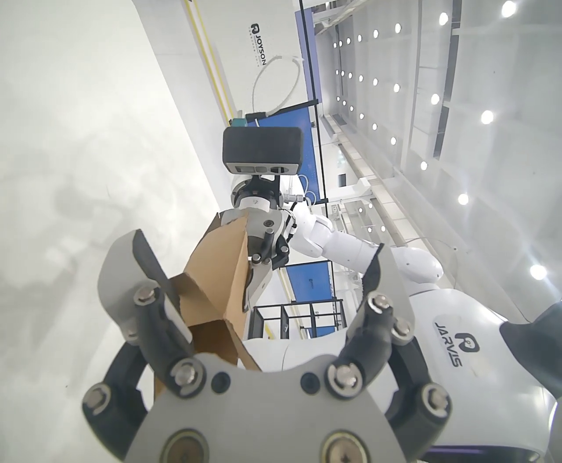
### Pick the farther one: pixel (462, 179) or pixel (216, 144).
Pixel (462, 179) is the farther one.

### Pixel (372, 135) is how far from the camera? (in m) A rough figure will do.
The camera is 6.0 metres from pixel (372, 135).

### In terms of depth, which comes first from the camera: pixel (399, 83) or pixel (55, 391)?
The nearer one is pixel (55, 391).

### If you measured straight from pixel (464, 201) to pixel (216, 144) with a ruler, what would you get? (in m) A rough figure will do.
4.5 metres or so.

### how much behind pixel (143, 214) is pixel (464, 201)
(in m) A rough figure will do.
About 3.4 metres further away.

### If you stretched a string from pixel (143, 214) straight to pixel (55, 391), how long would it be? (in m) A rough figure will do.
Straight line: 0.3 metres.

